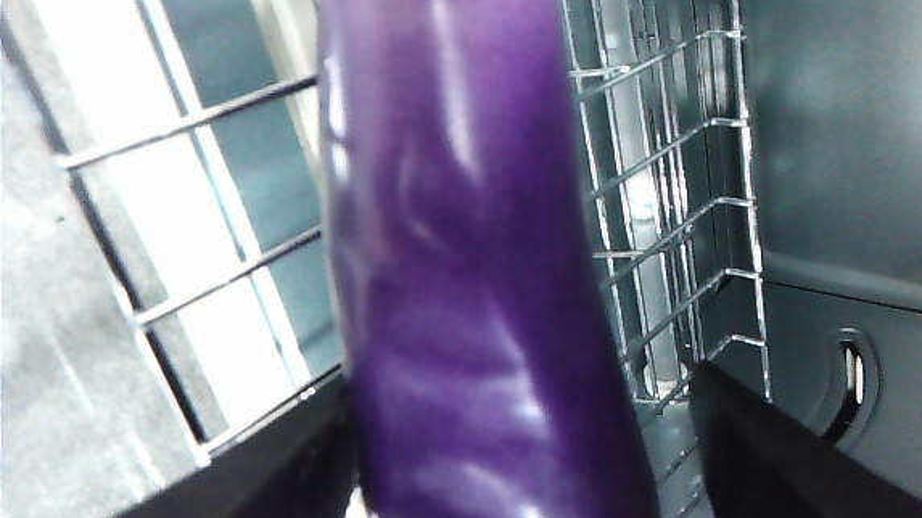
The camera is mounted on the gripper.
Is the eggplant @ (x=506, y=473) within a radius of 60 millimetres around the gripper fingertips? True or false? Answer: true
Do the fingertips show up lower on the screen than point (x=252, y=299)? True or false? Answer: true
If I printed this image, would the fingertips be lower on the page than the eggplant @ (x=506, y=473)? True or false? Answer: false
